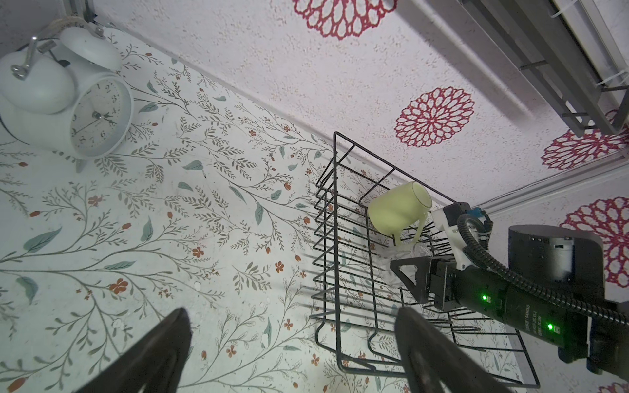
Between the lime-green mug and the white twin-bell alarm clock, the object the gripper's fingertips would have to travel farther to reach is the lime-green mug.
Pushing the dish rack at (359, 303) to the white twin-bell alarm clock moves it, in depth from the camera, closer
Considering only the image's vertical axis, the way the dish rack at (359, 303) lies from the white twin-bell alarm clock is down.
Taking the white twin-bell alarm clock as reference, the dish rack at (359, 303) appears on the right side in the photo.
